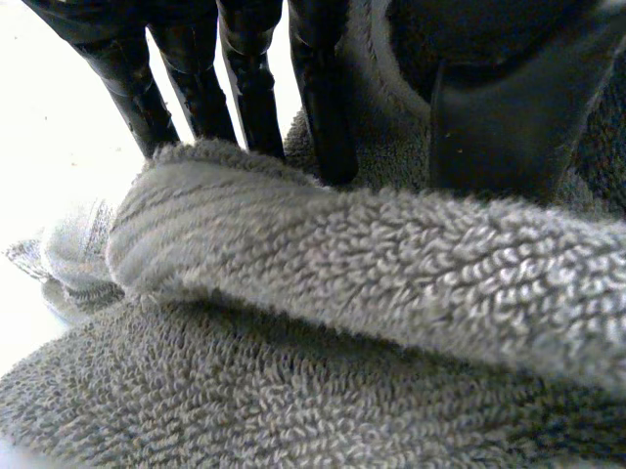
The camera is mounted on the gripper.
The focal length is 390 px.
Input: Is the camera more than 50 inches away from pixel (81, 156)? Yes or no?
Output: no
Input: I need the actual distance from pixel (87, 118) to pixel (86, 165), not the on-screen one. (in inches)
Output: Somewhere around 2.7 inches.
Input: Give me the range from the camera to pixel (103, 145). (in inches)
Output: About 22.0 inches.
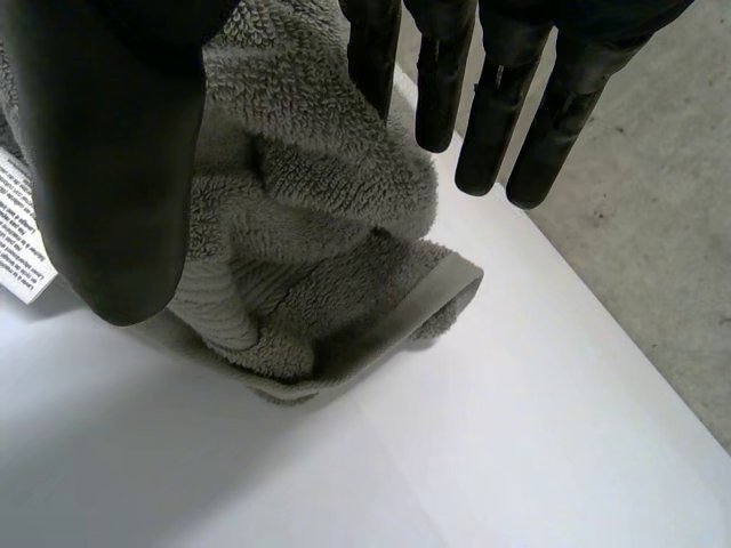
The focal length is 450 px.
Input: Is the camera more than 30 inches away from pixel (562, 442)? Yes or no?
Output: no
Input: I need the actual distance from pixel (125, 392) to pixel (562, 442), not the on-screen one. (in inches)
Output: Somewhere around 11.6 inches.
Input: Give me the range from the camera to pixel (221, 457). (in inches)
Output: About 7.2 inches.
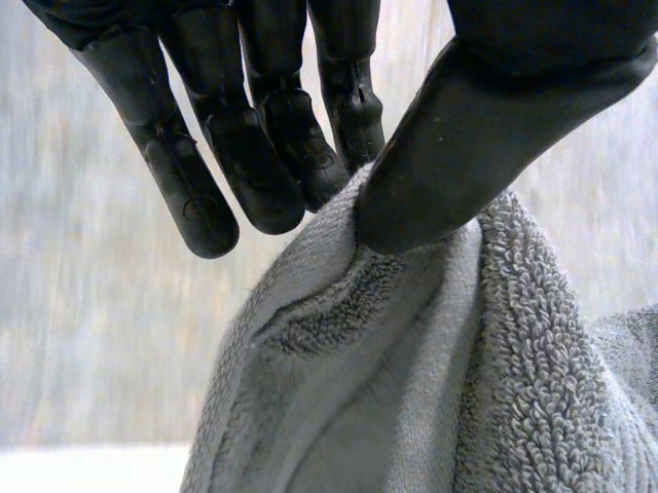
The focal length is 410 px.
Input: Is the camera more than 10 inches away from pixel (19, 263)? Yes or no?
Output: yes
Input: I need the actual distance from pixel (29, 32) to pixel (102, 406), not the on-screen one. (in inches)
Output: Somewhere around 18.2 inches.
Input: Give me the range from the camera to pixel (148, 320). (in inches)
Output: About 20.4 inches.
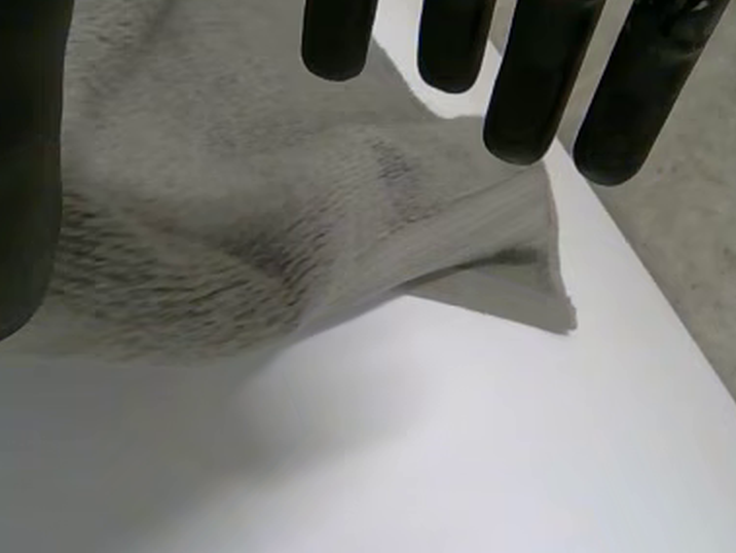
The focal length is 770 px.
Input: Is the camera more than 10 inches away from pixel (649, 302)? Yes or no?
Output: yes
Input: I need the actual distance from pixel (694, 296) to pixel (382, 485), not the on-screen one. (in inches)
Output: Somewhere around 19.0 inches.
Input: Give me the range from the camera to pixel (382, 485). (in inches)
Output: About 10.5 inches.
